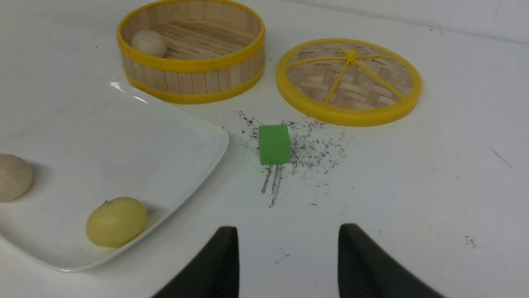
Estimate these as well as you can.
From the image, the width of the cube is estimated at 3.6cm.
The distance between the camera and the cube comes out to 43.8cm.
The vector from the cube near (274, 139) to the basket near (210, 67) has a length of 14.6cm.
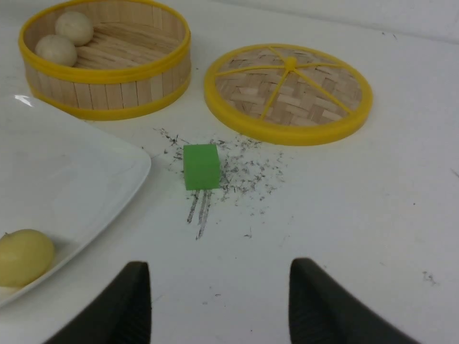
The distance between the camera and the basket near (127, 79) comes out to 50.3cm.
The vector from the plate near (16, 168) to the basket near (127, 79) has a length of 15.7cm.
